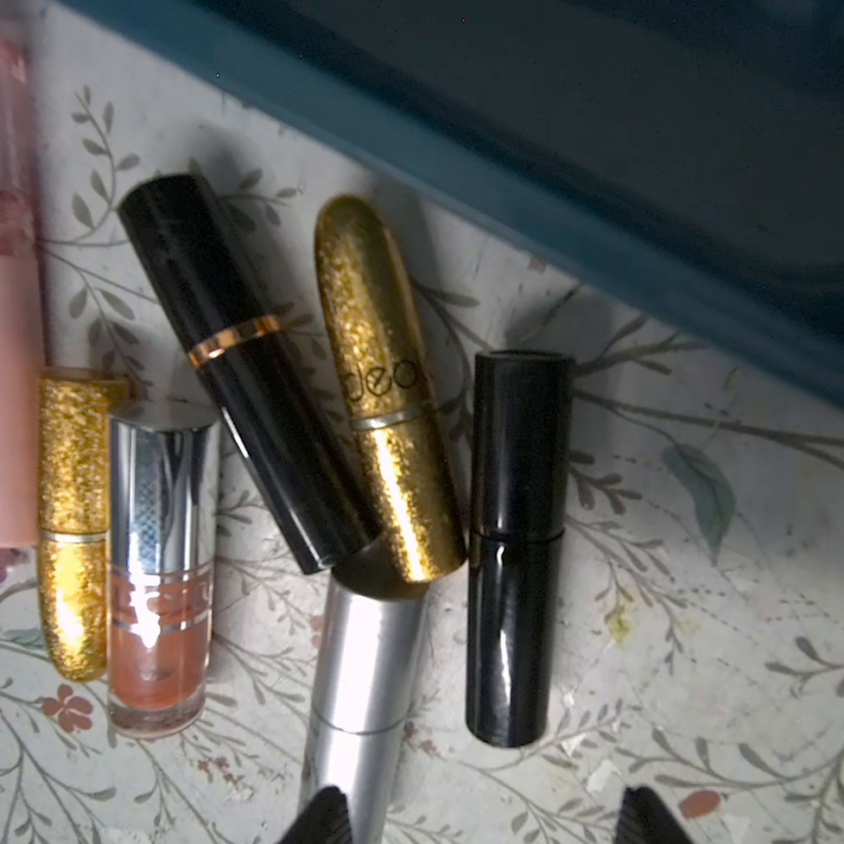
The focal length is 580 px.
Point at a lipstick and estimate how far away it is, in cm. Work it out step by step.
Location: (521, 381)
Edges: (471, 547), (559, 550)
Span in pixels = √((559 − 471)² + (550 − 547)²) = 88 px
Actual span ≈ 1.8 cm
Distance = focal length × actual span / span in pixels = 580 × 1.8 / 88 = 11.9 cm
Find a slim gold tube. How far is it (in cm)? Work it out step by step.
Location: (371, 320)
Edges: (344, 397), (428, 379)
Span in pixels = √((428 − 344)² + (397 − 379)²) = 86 px
Actual span ≈ 1.7 cm
Distance = focal length × actual span / span in pixels = 580 × 1.7 / 86 = 11.5 cm
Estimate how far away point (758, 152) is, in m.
0.107
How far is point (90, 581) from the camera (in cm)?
13.8
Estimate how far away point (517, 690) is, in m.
0.128
